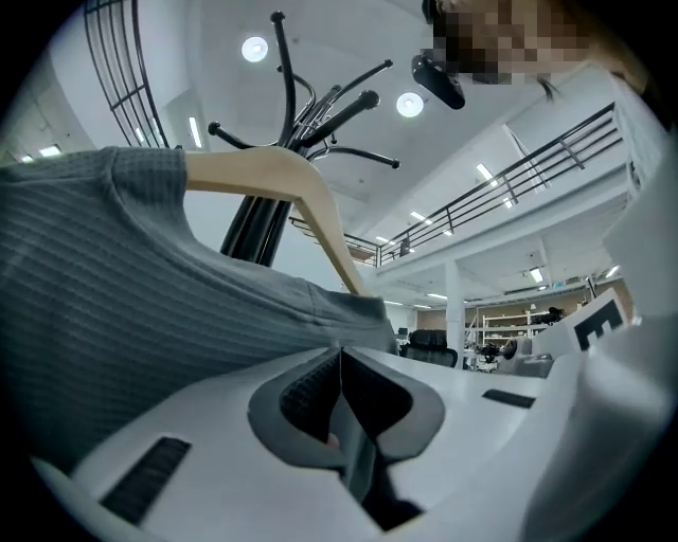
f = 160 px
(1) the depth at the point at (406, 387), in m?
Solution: Its depth is about 0.06 metres.
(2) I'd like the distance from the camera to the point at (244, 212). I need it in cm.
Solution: I'd estimate 15 centimetres.
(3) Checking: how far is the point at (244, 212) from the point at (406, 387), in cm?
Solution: Somewhere around 19 centimetres.
